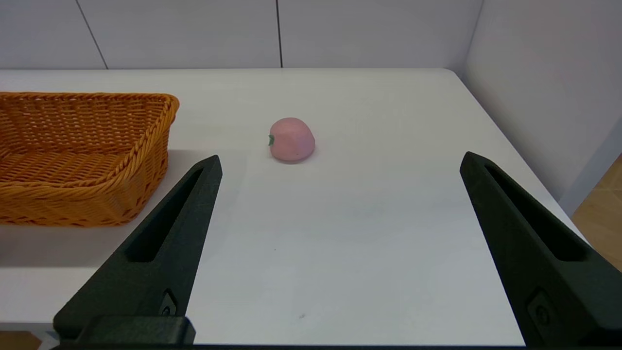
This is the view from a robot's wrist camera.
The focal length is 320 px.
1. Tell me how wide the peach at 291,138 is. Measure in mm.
Something like 63mm.
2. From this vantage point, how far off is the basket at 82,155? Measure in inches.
It's 17.7in away.
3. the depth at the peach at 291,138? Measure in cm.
It's 42.7cm away.
